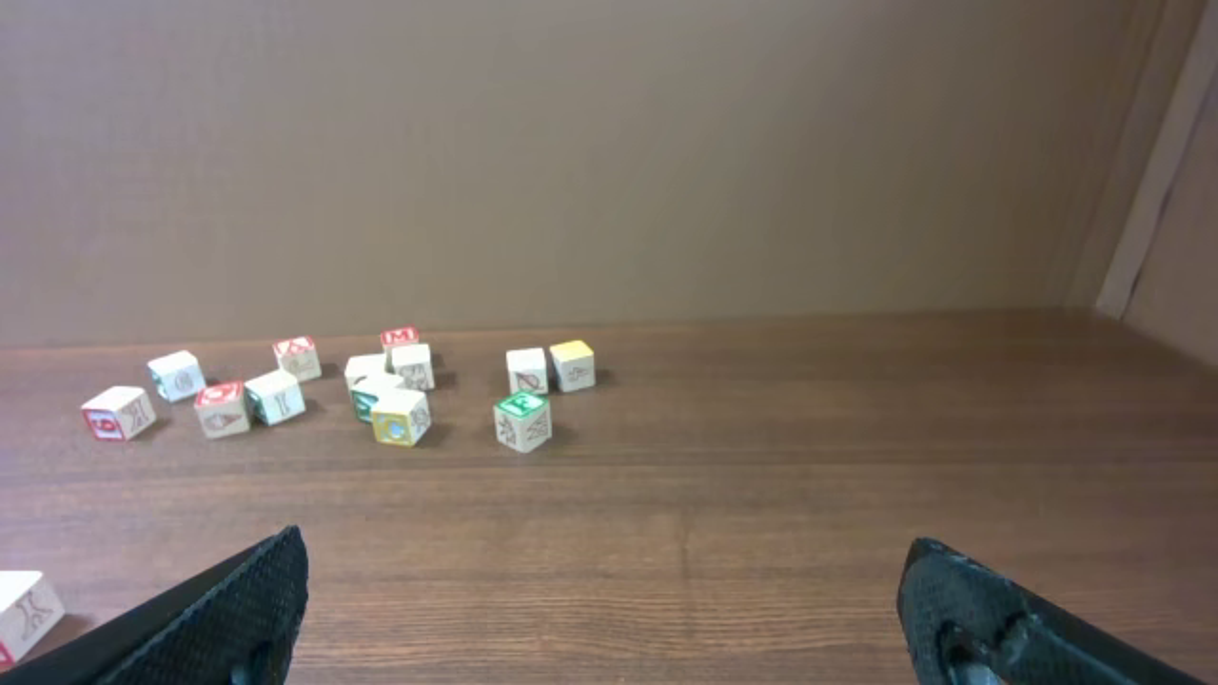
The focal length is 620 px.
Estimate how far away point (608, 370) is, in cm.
54.8
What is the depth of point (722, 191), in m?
0.588
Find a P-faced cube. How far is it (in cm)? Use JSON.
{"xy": [120, 411], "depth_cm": 46.2}
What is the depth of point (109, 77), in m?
0.526
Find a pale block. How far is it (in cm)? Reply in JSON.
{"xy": [273, 391], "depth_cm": 47.7}
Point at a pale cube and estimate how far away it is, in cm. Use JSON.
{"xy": [400, 410], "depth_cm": 44.2}
